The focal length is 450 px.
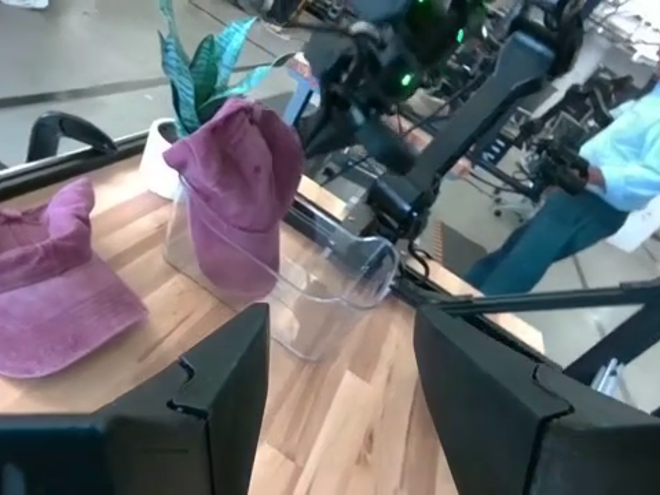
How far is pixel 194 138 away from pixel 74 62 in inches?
117.60

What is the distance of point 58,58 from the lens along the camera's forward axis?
273.3cm

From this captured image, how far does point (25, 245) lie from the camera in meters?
0.379

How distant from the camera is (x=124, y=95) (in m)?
2.796

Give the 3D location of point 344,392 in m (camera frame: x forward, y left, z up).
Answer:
(0.506, -0.016, -0.165)

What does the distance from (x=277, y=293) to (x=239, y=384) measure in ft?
1.376

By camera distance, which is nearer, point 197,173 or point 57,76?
point 197,173

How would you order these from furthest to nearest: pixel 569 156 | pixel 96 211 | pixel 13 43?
pixel 13 43 → pixel 569 156 → pixel 96 211

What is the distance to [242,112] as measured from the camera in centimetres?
48.5

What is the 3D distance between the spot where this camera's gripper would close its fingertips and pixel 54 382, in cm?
34.9

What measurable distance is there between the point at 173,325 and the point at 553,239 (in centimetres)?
159.0

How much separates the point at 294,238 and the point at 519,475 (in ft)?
2.096

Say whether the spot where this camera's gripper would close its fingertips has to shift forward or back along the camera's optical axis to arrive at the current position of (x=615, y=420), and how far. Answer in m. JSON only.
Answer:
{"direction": "back", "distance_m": 0.050}

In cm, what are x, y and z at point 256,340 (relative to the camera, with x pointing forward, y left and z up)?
(8.3, 1.4, -1.7)

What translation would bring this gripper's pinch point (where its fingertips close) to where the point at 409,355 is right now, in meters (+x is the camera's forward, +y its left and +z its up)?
(0.510, -0.103, -0.129)

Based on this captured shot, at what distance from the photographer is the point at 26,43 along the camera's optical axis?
2662 mm

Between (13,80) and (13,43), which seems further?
(13,43)

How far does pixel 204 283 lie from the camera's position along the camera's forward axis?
20.45 inches

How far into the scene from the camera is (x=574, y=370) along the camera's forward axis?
2.260ft

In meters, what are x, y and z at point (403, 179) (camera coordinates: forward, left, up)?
(0.642, -0.104, 0.097)

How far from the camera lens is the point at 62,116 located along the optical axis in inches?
22.19

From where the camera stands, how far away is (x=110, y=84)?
2812 millimetres

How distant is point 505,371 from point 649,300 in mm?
672

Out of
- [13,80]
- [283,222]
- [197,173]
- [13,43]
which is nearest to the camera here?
[197,173]

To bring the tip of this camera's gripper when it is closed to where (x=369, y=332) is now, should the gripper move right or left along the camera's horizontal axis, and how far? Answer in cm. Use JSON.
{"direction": "right", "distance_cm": 4.8}

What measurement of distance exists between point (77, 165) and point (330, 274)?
1.220 feet

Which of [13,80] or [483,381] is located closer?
[483,381]
